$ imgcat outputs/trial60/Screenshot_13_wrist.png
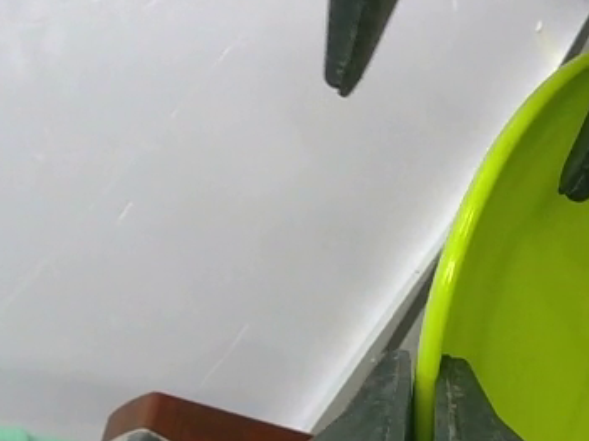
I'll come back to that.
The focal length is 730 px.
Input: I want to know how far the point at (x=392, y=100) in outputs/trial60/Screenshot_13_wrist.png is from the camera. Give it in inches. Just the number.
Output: 24.3
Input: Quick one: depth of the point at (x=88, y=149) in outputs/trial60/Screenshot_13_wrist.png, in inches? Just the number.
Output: 20.3
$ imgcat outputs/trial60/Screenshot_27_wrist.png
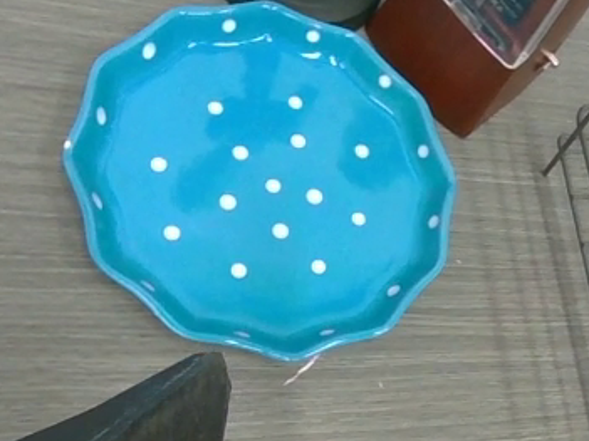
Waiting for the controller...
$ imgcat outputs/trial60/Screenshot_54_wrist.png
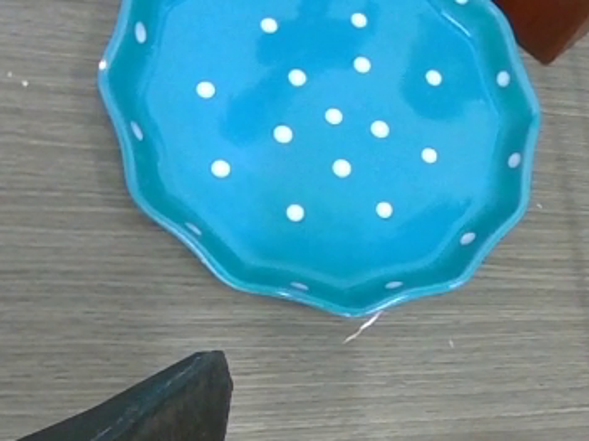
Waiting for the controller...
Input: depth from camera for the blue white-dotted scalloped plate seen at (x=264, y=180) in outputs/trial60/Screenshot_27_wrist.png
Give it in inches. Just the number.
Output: 15.5
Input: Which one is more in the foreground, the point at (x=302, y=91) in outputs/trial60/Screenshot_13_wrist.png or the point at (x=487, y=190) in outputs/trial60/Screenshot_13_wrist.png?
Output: point at (x=487, y=190) in outputs/trial60/Screenshot_13_wrist.png
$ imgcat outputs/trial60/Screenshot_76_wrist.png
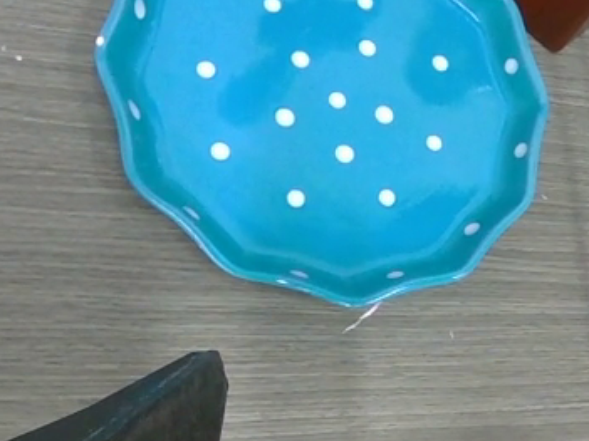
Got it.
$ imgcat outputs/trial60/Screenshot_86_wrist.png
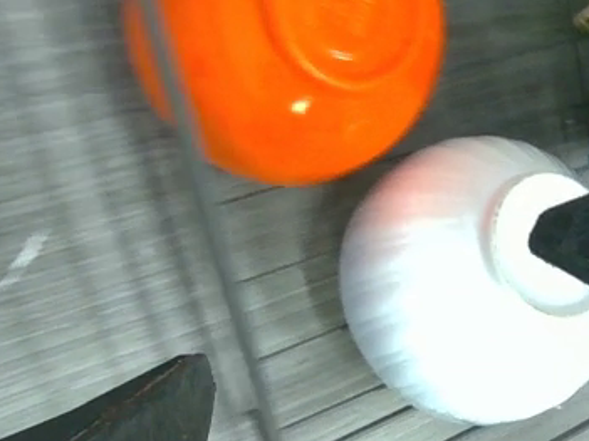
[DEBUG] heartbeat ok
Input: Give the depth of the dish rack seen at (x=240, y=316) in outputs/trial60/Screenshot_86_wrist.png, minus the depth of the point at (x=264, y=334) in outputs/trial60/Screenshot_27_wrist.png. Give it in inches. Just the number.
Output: -2.3
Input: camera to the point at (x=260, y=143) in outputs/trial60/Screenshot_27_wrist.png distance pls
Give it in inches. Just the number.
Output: 15.8
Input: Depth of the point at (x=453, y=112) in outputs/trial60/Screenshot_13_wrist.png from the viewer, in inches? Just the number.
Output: 25.6
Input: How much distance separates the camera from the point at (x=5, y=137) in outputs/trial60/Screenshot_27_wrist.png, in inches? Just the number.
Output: 15.1
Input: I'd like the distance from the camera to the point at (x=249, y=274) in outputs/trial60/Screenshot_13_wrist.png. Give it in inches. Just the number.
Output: 22.8
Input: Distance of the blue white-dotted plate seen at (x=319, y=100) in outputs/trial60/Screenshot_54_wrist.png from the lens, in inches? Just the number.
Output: 13.6
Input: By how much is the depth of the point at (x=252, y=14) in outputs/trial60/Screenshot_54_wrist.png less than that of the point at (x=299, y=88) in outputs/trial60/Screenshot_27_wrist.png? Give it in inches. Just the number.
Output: 2.7
